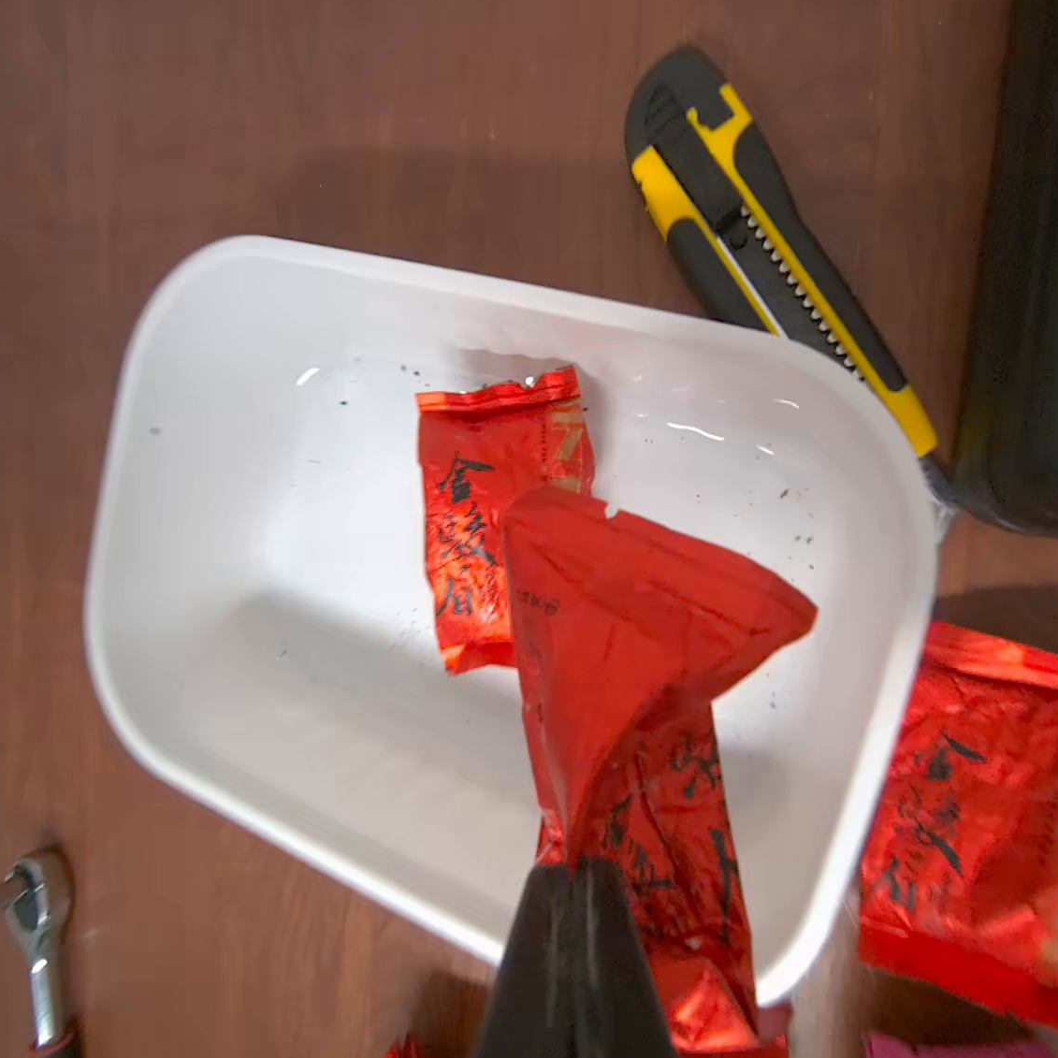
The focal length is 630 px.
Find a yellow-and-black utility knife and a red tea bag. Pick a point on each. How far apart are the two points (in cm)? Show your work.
Yellow-and-black utility knife: at (763, 277), depth ≈ 19.4 cm
Red tea bag: at (1019, 740), depth ≈ 17.2 cm
Offset in the image plane ≈ 14.2 cm
Depth offset = 19.4 - 17.2 = 2.2 cm
Straight-line distance = sqrt(offset in the image plane^2 + depth offset^2) = sqrt(14.2^2 + 2.2^2) = 14.4 cm
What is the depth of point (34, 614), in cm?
30.3
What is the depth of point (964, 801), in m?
0.175
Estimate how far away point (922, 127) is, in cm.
18.9
